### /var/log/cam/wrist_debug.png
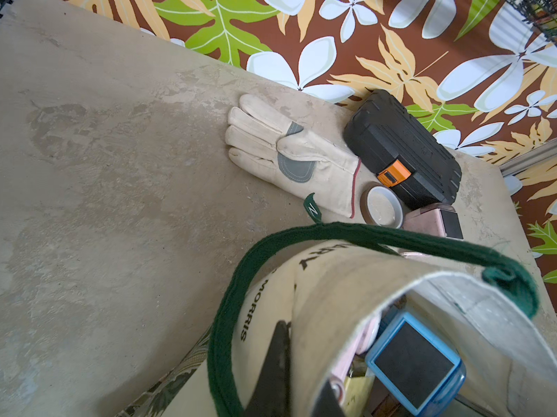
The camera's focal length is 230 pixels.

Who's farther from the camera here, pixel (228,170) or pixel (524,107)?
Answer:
Pixel (524,107)
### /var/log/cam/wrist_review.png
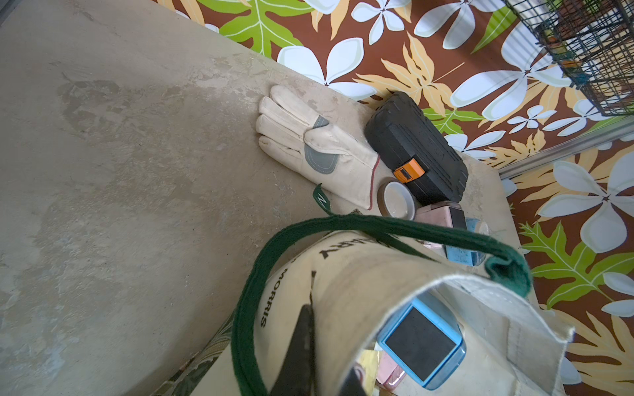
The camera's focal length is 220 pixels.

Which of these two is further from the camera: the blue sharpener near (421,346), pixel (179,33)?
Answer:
Pixel (179,33)
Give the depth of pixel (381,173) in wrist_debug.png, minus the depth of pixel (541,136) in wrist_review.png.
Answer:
-19.0 cm
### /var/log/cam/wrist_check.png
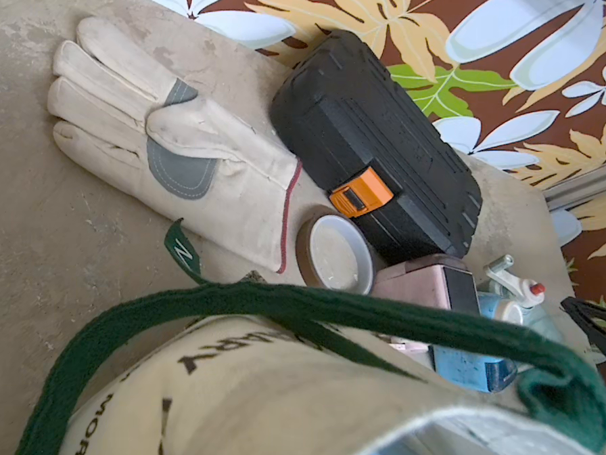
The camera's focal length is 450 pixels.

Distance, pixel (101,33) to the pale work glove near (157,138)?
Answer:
Roughly 9.5 cm
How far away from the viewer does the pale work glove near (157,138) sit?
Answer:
Roughly 36.7 cm
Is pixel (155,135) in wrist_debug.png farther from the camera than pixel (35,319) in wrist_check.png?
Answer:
Yes
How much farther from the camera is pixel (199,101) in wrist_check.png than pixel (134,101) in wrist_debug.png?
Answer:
6.6 cm
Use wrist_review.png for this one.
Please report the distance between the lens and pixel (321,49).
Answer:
Roughly 42.6 cm
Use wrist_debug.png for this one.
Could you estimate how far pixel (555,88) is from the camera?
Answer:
Roughly 46.0 cm
